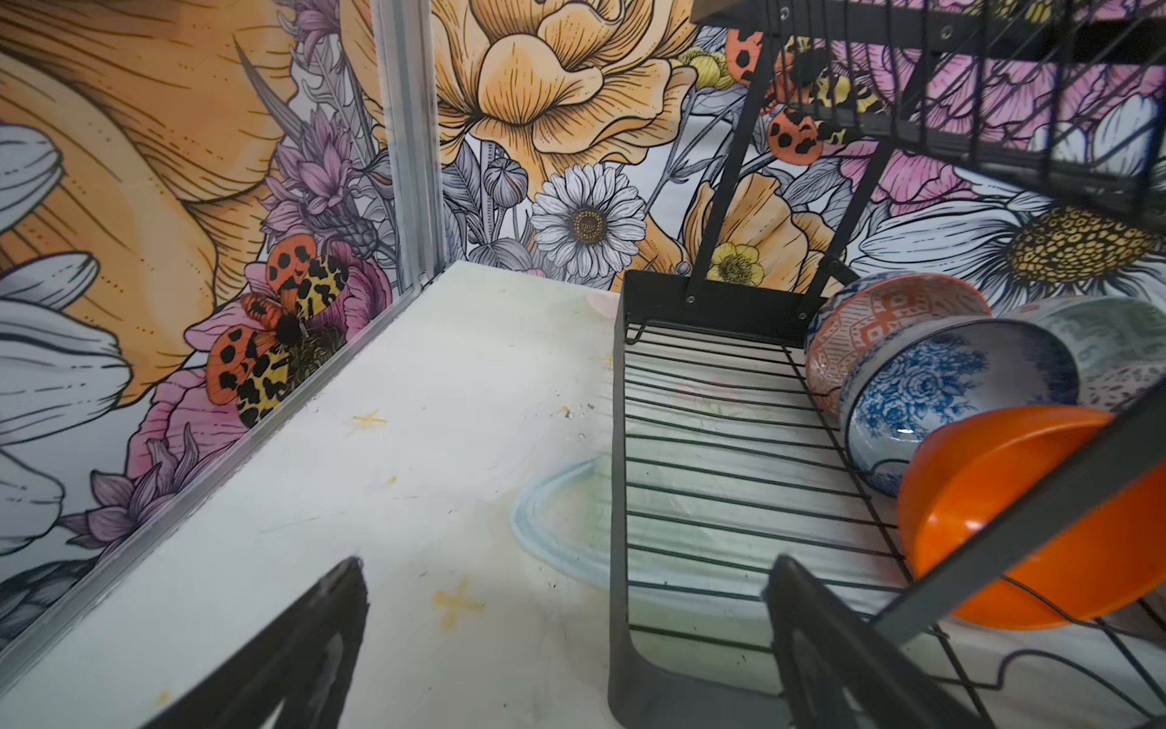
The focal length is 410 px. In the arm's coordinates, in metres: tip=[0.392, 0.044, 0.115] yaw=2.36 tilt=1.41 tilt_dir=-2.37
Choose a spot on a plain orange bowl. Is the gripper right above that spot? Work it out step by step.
Plain orange bowl: at (985, 457)
Where the gripper would land: below the picture
Offset right in the picture ≈ 0.182 m
Offset up in the picture ≈ 0.069 m
Picture right, in the arm's axes = (cos(yaw), sin(yaw)) = (cos(2.36), sin(2.36)) = (-0.710, 0.704)
Picture up, in the arm's axes = (-sin(yaw), cos(yaw)) = (-0.704, -0.710)
Move = offset right * picture right + offset up * picture up = 0.182 * (-0.710, 0.704) + 0.069 * (-0.704, -0.710) = (-0.178, 0.079) m
Goal = tip + move = (0.392, 0.044) + (-0.178, 0.079) = (0.214, 0.123) m
Distance to move = sqrt((-0.178)^2 + 0.079^2) = 0.195 m
Lined up (within 0.02 m)? 0.195 >= 0.02, so no
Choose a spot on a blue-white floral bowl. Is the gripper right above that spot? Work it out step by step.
Blue-white floral bowl: at (953, 368)
Where the gripper would land: below the picture
Offset right in the picture ≈ 0.248 m
Offset up in the picture ≈ 0.155 m
Picture right, in the arm's axes = (cos(yaw), sin(yaw)) = (cos(2.36), sin(2.36)) = (-0.710, 0.704)
Picture up, in the arm's axes = (-sin(yaw), cos(yaw)) = (-0.704, -0.710)
Move = offset right * picture right + offset up * picture up = 0.248 * (-0.710, 0.704) + 0.155 * (-0.704, -0.710) = (-0.285, 0.065) m
Goal = tip + move = (0.392, 0.044) + (-0.285, 0.065) = (0.107, 0.109) m
Distance to move = sqrt((-0.285)^2 + 0.065^2) = 0.292 m
Lined up (within 0.02 m)? 0.292 >= 0.02, so no
